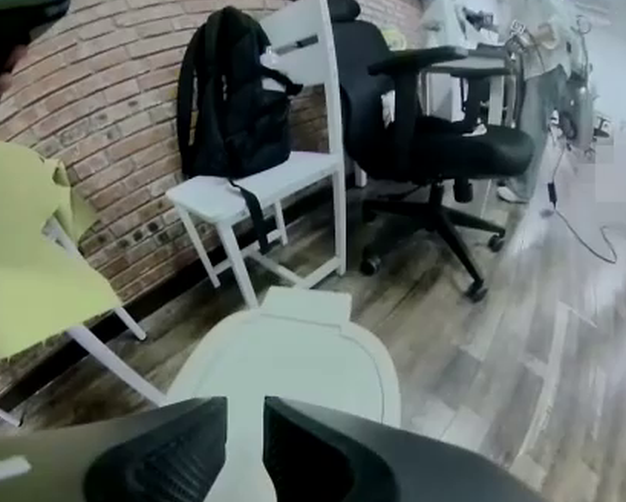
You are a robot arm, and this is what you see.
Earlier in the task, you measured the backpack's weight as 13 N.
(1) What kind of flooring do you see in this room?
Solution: Wood-look planks
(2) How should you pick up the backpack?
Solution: Grip its top handle or a strap and lift slowly
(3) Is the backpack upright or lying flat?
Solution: Upright
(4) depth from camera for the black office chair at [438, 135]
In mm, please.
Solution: Approx. 599 mm.
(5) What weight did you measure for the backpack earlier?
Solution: 13 N
